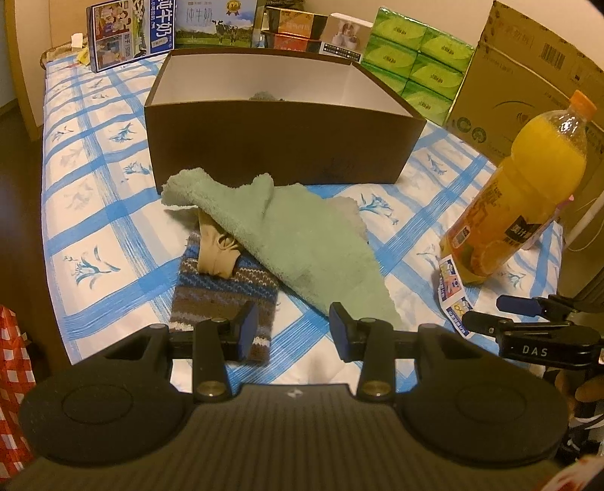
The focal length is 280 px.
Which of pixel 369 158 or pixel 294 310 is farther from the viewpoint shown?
pixel 369 158

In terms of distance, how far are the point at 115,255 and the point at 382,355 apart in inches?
10.80

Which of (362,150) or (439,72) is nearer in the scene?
(362,150)

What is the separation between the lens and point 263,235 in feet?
0.817

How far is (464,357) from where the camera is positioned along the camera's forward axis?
70 mm

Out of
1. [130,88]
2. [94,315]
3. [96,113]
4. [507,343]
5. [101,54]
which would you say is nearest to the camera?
[507,343]

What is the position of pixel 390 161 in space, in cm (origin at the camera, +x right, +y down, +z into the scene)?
(13.4, -10.8, 36.6)

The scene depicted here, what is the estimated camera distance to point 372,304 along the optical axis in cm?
25.8

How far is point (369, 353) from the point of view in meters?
0.076

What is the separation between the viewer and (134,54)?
0.615m

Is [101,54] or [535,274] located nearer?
[535,274]

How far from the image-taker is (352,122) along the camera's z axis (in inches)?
11.78

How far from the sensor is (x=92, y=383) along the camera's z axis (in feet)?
0.160

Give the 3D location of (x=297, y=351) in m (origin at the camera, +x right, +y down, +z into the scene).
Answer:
(0.003, 0.096, 0.228)

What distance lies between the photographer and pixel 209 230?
0.248 m

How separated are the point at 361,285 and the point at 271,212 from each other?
4.47 inches

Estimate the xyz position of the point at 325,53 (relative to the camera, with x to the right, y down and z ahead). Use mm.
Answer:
(89, -529, 673)

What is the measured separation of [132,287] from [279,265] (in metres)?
0.143

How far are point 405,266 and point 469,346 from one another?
248mm

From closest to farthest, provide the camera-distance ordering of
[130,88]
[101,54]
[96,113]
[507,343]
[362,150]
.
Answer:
1. [507,343]
2. [362,150]
3. [96,113]
4. [130,88]
5. [101,54]

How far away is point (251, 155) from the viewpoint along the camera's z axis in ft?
0.993

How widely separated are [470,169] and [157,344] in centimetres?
63.2

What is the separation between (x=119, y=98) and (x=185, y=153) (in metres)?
0.379
